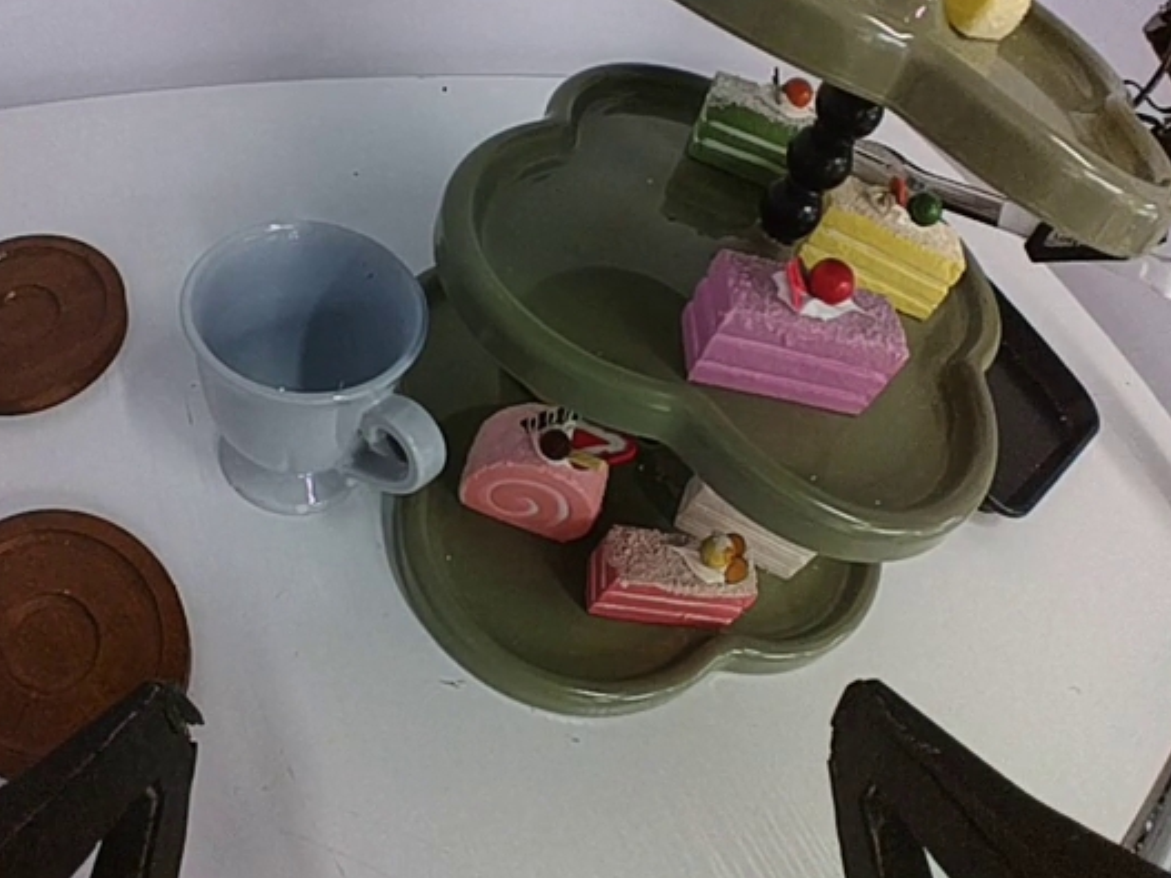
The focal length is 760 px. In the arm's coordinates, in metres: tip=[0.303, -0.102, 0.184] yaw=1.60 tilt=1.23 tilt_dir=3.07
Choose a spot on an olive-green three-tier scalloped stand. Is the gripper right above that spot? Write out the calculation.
Olive-green three-tier scalloped stand: at (561, 270)
Going straight down, the gripper lands at: (373, 848)
Gap right in the picture ≈ 0.029 m
Gap up in the picture ≈ 0.162 m
Picture right, in the arm's axes = (cos(yaw), sin(yaw)) = (cos(1.60), sin(1.60)) = (-0.029, 1.000)
Picture up, in the arm's axes = (-sin(yaw), cos(yaw)) = (-1.000, -0.029)
Move = gap right * picture right + gap up * picture up = 0.029 * (-0.029, 1.000) + 0.162 * (-1.000, -0.029) = (-0.163, 0.024) m
Target = tip + move = (0.303, -0.102) + (-0.163, 0.024) = (0.140, -0.078) m
Distance to move = sqrt((-0.163)^2 + 0.024^2) = 0.165 m
Lined up (within 0.02 m)? 0.165 >= 0.02, so no
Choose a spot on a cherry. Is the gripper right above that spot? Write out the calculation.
Cherry: at (832, 281)
Going straight down, the gripper lands at: (373, 848)
Gap right in the picture ≈ 0.099 m
Gap up in the picture ≈ 0.133 m
Picture right, in the arm's axes = (cos(yaw), sin(yaw)) = (cos(1.60), sin(1.60)) = (-0.029, 1.000)
Picture up, in the arm's axes = (-sin(yaw), cos(yaw)) = (-1.000, -0.029)
Move = gap right * picture right + gap up * picture up = 0.099 * (-0.029, 1.000) + 0.133 * (-1.000, -0.029) = (-0.136, 0.095) m
Target = tip + move = (0.303, -0.102) + (-0.136, 0.095) = (0.167, -0.007) m
Distance to move = sqrt((-0.136)^2 + 0.095^2) = 0.166 m
Lined up (within 0.02 m)? 0.166 >= 0.02, so no
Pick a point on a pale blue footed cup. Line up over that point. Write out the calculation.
Pale blue footed cup: at (301, 358)
Going straight down, the gripper lands at: (373, 848)
Gap right in the picture ≈ -0.055 m
Gap up in the picture ≈ 0.185 m
Picture right, in the arm's axes = (cos(yaw), sin(yaw)) = (cos(1.60), sin(1.60)) = (-0.029, 1.000)
Picture up, in the arm's axes = (-sin(yaw), cos(yaw)) = (-1.000, -0.029)
Move = gap right * picture right + gap up * picture up = -0.055 * (-0.029, 1.000) + 0.185 * (-1.000, -0.029) = (-0.183, -0.060) m
Target = tip + move = (0.303, -0.102) + (-0.183, -0.060) = (0.120, -0.162) m
Distance to move = sqrt((-0.183)^2 + (-0.060)^2) = 0.193 m
Lined up already (within 0.02 m)? 0.193 >= 0.02, so no
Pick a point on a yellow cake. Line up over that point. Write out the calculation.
Yellow cake: at (889, 247)
Going straight down, the gripper lands at: (373, 848)
Gap right in the picture ≈ 0.152 m
Gap up in the picture ≈ 0.183 m
Picture right, in the arm's axes = (cos(yaw), sin(yaw)) = (cos(1.60), sin(1.60)) = (-0.029, 1.000)
Picture up, in the arm's axes = (-sin(yaw), cos(yaw)) = (-1.000, -0.029)
Move = gap right * picture right + gap up * picture up = 0.152 * (-0.029, 1.000) + 0.183 * (-1.000, -0.029) = (-0.187, 0.147) m
Target = tip + move = (0.303, -0.102) + (-0.187, 0.147) = (0.116, 0.045) m
Distance to move = sqrt((-0.187)^2 + 0.147^2) = 0.238 m
Lined up already (within 0.02 m)? 0.238 >= 0.02, so no
